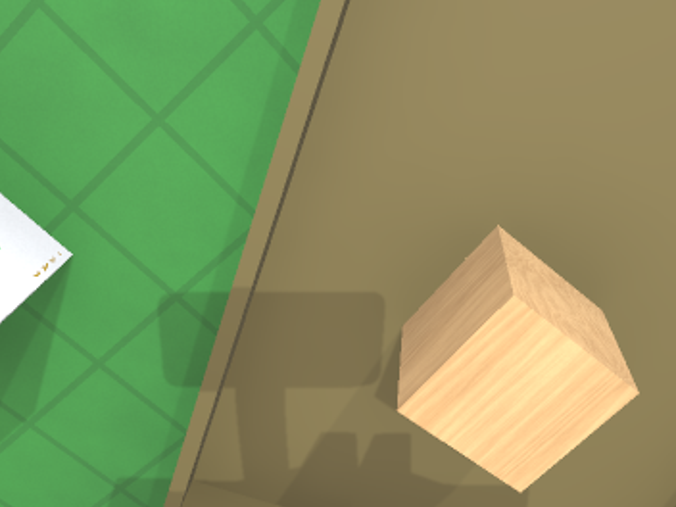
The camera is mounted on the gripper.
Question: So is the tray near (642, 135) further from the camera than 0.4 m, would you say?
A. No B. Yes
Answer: A.

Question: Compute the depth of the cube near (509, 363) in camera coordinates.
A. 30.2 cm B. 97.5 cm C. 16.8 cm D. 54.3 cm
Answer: C.

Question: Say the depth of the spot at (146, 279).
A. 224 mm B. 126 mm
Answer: A.

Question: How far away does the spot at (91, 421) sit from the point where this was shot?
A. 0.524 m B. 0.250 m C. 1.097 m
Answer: B.

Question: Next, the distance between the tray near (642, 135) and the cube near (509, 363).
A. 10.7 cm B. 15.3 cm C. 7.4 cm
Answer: C.

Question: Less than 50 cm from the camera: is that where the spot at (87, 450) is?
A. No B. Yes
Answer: B.

